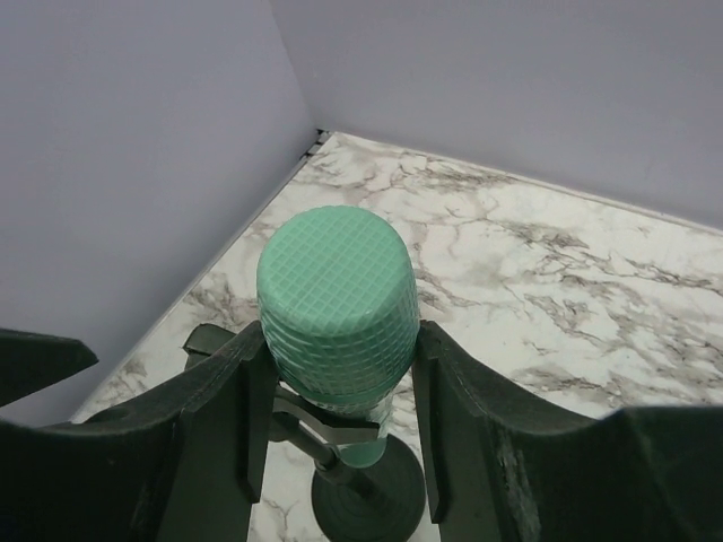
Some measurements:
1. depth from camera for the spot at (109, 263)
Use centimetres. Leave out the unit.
55.7
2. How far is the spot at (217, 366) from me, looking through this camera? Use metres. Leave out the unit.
0.100
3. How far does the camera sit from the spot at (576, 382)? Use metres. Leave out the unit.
0.439
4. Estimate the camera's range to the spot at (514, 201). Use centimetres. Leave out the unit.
58.5
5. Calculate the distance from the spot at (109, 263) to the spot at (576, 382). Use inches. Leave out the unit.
22.1
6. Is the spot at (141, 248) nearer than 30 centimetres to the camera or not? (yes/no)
No.
